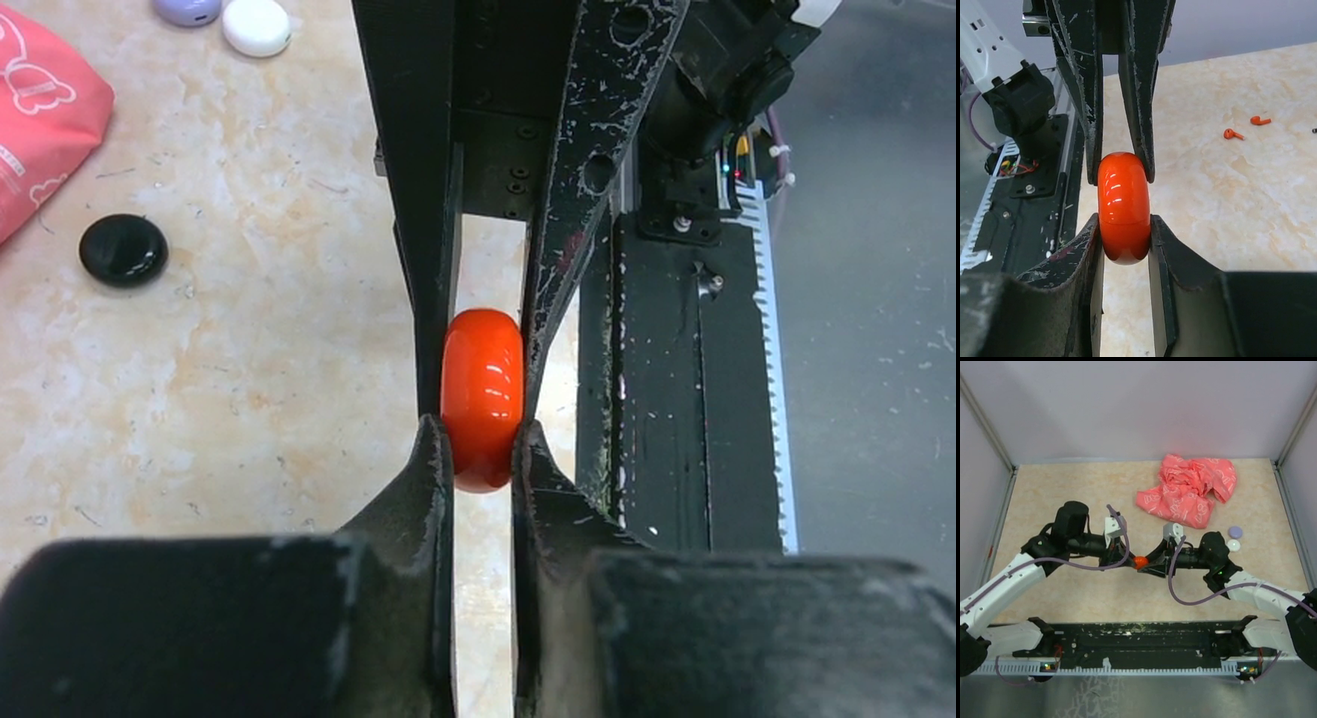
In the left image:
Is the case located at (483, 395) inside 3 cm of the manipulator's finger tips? yep
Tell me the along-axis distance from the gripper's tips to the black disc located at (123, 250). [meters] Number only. 0.198
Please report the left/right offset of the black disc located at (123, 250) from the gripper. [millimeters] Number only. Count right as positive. -227
